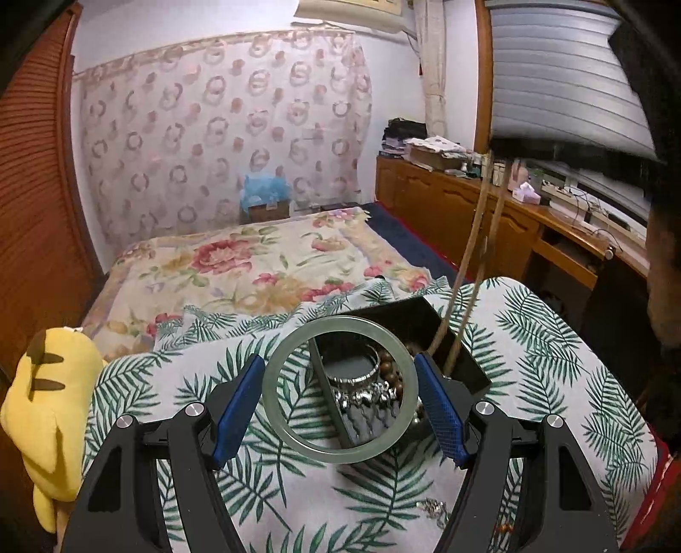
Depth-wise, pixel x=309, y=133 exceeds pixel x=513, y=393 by 1516 millimetres.
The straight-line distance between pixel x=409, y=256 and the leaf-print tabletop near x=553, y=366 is 828 millimetres.
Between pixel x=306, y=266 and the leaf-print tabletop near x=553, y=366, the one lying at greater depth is pixel x=306, y=266.
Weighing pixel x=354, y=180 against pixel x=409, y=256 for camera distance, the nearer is pixel x=409, y=256.
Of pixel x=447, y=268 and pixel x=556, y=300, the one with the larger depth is pixel x=556, y=300.
